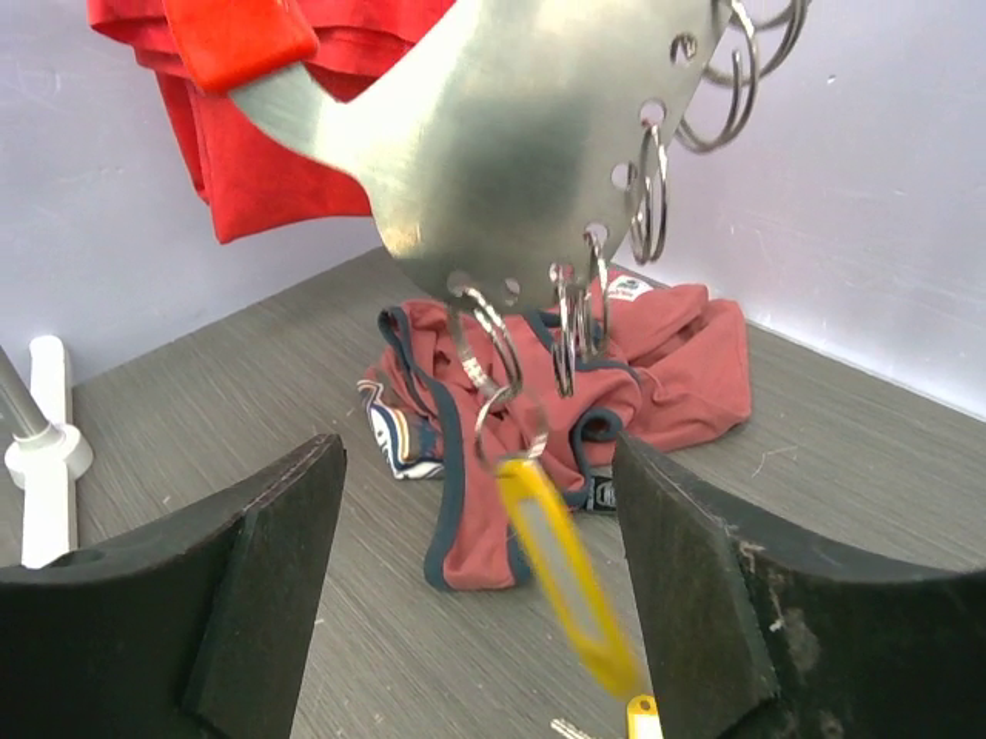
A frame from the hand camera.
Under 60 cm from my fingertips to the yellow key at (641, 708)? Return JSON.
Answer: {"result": true}
